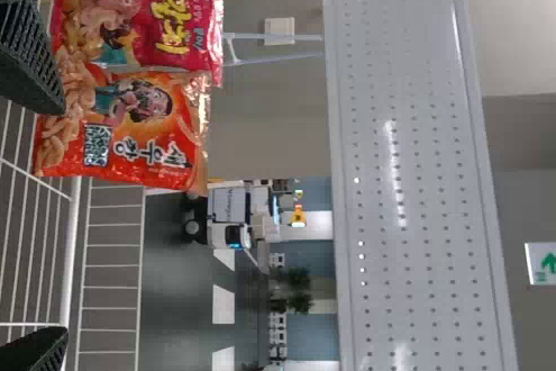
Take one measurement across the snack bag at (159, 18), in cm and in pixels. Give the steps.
Physical size ~ 21.9 cm
Edge pixels: (54, 8), (221, 24)
Size in the image = sqrt((221 - 54)**2 + (24 - 8)**2) = 168 px
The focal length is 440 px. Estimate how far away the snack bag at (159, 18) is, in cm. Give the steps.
Depth = focal length * physical size / size in the image = 440 * 21.9 / 168 = 57.4 cm
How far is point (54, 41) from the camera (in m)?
0.55
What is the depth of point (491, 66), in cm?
161.6
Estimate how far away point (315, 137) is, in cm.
190.6
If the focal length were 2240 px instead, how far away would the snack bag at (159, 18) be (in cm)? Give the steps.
Depth = focal length * physical size / size in the image = 2240 * 21.9 / 168 = 292.0 cm
